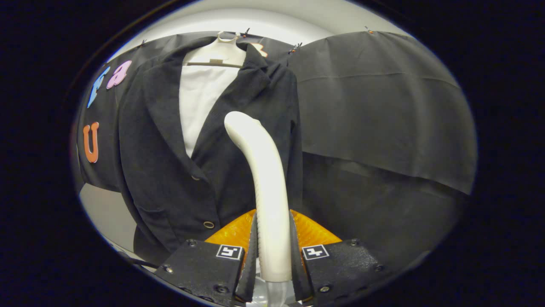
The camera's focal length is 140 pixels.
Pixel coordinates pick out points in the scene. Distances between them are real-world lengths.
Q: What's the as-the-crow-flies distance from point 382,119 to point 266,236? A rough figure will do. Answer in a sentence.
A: Point 382,119 and point 266,236 sit about 44 cm from each other.
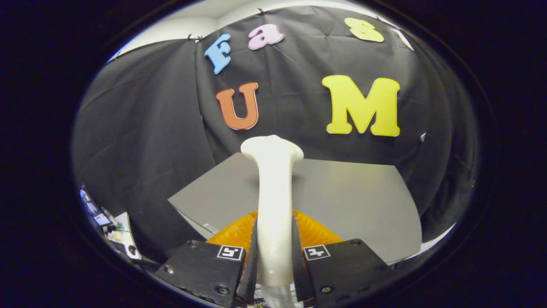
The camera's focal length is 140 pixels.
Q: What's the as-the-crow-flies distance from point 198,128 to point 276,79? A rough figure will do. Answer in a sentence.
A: Point 198,128 and point 276,79 sit about 63 cm from each other.
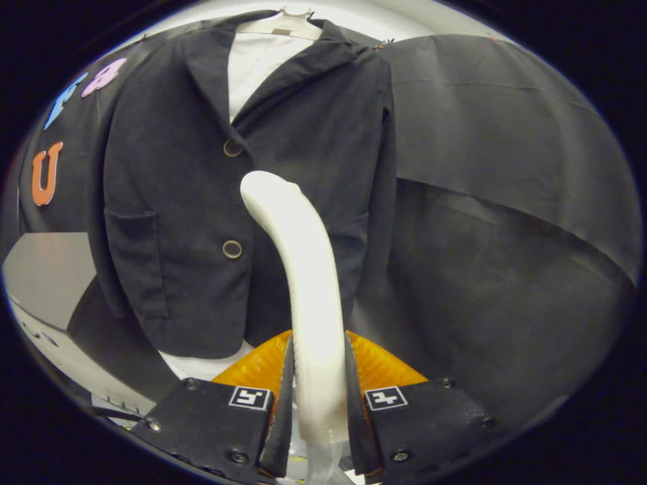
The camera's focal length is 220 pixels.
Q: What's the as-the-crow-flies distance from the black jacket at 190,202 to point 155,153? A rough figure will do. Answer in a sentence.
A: The black jacket at 190,202 and point 155,153 sit about 8 cm from each other.
